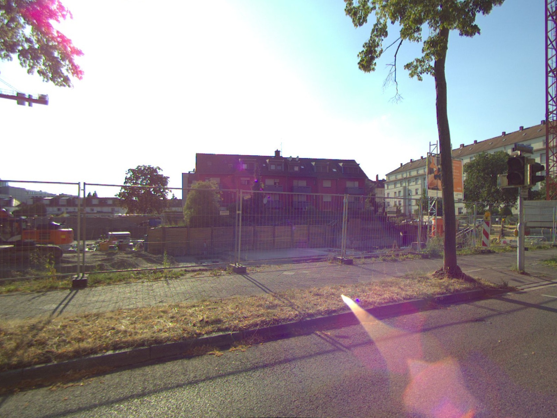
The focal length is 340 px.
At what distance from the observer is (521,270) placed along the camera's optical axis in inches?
360

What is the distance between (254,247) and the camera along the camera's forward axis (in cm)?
4510

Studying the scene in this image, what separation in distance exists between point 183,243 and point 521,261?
37.2 metres

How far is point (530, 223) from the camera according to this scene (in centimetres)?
2689

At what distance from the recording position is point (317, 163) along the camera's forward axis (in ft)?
225

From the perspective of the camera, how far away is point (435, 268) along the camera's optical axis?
795 centimetres

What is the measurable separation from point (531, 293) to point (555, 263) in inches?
189

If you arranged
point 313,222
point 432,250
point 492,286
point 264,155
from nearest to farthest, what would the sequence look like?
point 492,286
point 432,250
point 313,222
point 264,155

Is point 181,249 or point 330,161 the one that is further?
point 330,161

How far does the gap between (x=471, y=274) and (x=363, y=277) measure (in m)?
2.63

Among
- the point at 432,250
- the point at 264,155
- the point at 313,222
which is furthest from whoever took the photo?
the point at 264,155

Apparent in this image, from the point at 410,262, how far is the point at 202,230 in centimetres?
3617

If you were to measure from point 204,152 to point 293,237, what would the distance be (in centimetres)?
2788

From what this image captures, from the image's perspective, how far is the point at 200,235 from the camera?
142 ft

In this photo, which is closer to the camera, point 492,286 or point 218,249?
point 492,286

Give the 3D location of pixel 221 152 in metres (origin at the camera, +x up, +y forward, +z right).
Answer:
(10.84, 68.27, -11.32)

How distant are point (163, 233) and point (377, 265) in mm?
35809

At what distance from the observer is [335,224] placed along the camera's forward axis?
54808mm

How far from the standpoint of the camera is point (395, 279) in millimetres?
7302

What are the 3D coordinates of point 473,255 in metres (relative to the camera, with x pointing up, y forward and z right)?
(-1.52, 11.71, 6.70)

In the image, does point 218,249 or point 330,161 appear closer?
point 218,249

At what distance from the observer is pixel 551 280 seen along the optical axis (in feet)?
27.4

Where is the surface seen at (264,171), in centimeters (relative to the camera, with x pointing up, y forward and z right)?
(680, 6496, -275)
